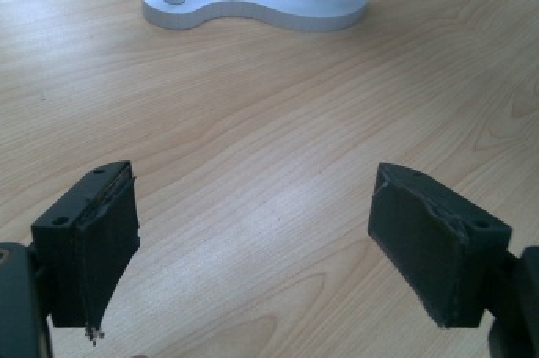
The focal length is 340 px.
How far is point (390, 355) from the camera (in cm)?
17.5
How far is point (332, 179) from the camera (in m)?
0.23
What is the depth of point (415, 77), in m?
0.31
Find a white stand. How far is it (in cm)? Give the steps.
Position in the image: (296, 14)
Edges: (145, 15), (360, 15)
Size in the image = 360 - 145 = 215 px
Physical size ≈ 21.5 cm
Depth = focal length * physical size / size in the image = 340 * 21.5 / 215 = 34.0 cm
